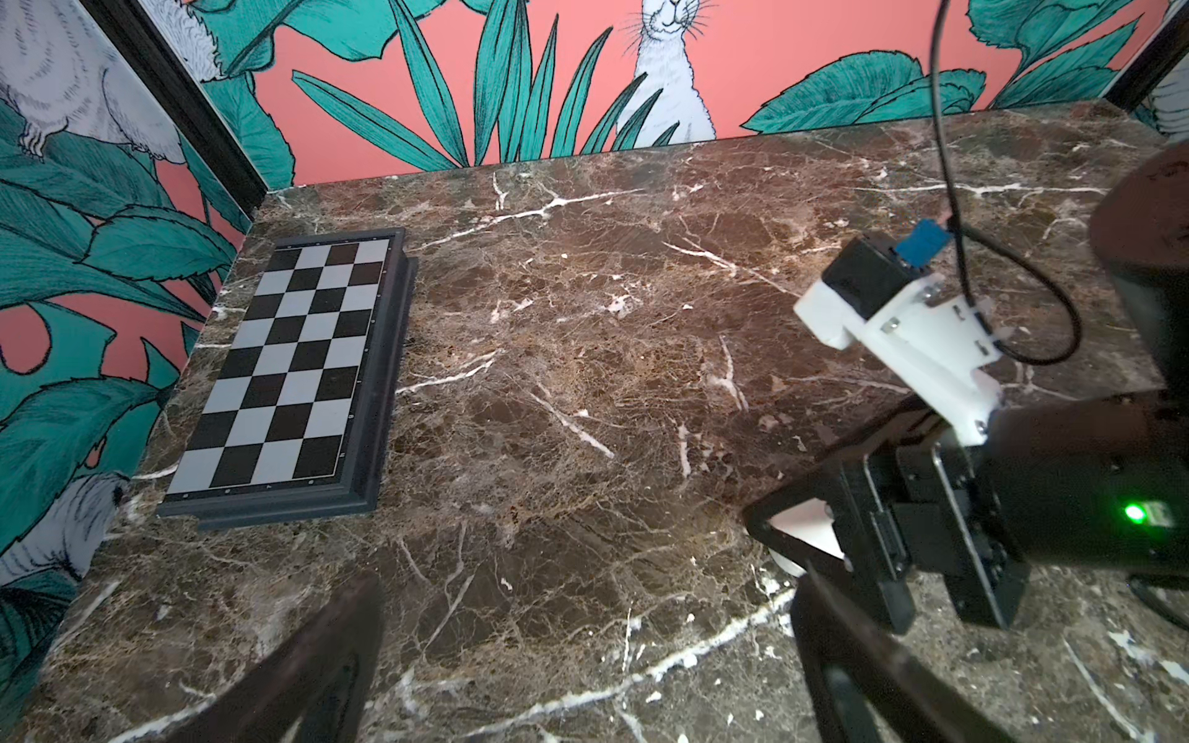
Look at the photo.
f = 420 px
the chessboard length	9.8in
